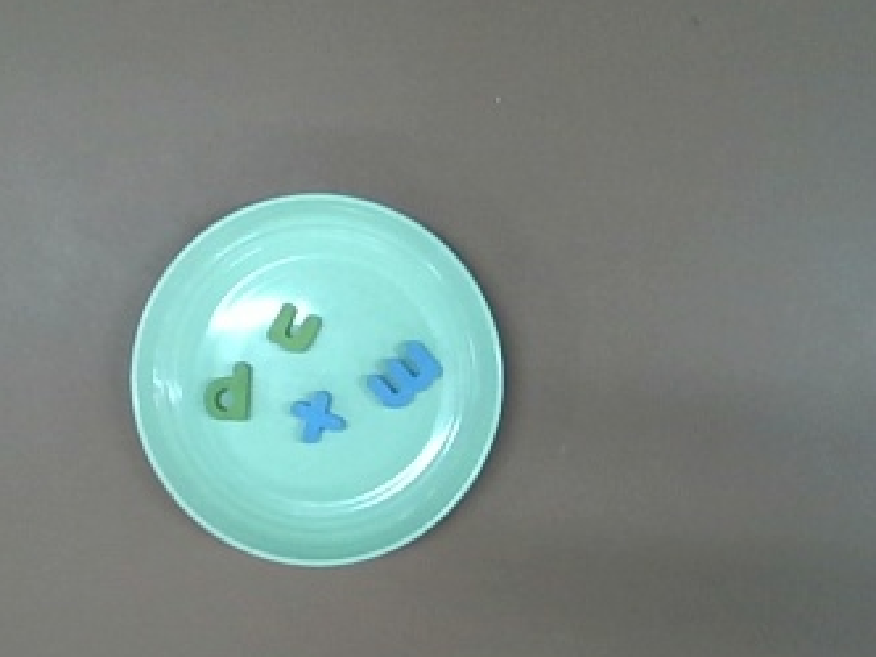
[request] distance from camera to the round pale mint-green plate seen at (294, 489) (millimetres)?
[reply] 577
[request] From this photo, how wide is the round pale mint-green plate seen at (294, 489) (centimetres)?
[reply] 20.0
